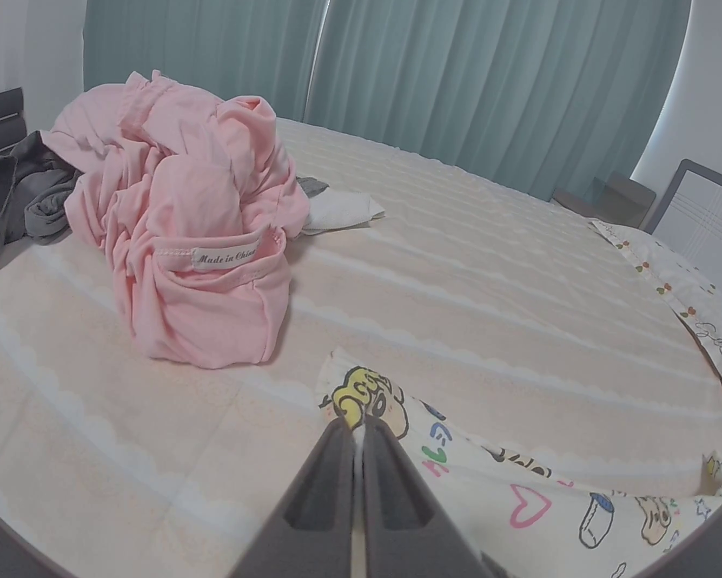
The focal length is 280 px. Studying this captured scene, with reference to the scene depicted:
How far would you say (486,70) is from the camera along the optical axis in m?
0.93

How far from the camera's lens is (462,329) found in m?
0.24

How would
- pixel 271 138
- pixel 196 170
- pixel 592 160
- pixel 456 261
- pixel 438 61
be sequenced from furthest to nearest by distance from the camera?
1. pixel 592 160
2. pixel 438 61
3. pixel 456 261
4. pixel 271 138
5. pixel 196 170

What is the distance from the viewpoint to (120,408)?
122 millimetres

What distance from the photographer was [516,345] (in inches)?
9.60

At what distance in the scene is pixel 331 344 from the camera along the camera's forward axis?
0.20 m

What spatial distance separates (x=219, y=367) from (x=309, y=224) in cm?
18.9

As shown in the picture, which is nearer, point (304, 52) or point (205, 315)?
point (205, 315)

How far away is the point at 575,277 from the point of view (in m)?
0.42

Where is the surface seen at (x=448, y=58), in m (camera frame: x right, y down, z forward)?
(0.370, -0.958, 0.924)

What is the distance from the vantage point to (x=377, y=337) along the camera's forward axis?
8.45 inches

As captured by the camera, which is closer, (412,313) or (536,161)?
(412,313)

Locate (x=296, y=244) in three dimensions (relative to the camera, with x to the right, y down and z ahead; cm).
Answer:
(-6.8, -4.7, 28.9)

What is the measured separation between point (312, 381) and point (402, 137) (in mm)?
1251

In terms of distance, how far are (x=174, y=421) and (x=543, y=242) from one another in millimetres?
632

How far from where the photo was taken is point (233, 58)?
0.98m

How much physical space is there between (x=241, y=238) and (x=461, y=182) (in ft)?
2.32

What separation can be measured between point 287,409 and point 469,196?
627 mm

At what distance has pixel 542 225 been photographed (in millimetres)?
616

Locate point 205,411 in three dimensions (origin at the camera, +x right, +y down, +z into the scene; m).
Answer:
(-0.087, 0.070, 0.139)

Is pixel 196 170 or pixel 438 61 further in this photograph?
pixel 438 61

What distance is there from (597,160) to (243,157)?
165.3cm

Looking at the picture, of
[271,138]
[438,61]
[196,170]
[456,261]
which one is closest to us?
[196,170]
